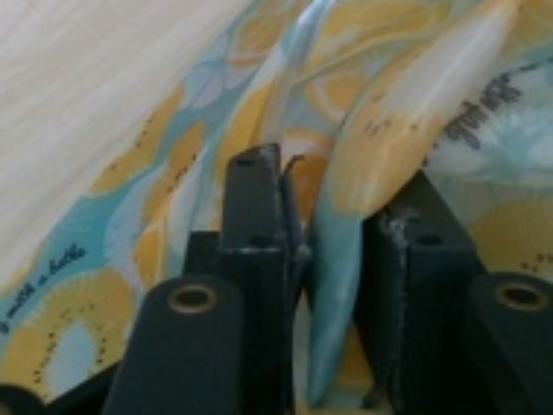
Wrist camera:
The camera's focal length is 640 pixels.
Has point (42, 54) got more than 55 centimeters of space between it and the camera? no
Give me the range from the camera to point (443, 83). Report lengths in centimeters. 9 centimeters
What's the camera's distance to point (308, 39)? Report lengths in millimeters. 112 millimeters
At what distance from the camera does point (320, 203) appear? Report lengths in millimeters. 93 millimeters
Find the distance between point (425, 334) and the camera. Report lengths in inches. 3 inches
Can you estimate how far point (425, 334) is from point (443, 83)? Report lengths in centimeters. 3 centimeters
